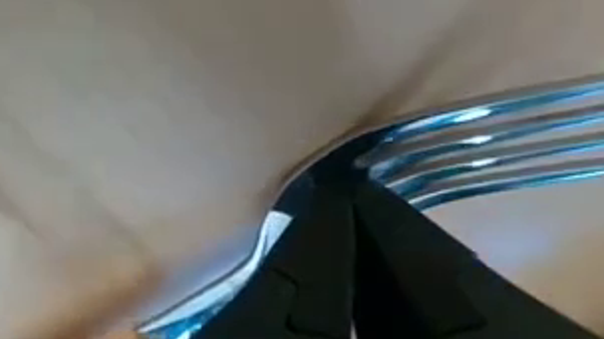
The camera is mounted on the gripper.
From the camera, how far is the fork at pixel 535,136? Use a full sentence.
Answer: By my estimate, the fork at pixel 535,136 is 11.9 cm from the camera.
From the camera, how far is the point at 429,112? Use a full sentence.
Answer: By my estimate, the point at 429,112 is 11.1 cm from the camera.
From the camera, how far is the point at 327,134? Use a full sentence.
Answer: By my estimate, the point at 327,134 is 11.0 cm from the camera.
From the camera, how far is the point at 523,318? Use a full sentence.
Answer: By my estimate, the point at 523,318 is 6.4 cm from the camera.
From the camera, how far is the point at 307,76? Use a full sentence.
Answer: By my estimate, the point at 307,76 is 10.0 cm from the camera.
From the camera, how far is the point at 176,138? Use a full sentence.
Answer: By my estimate, the point at 176,138 is 10.4 cm from the camera.
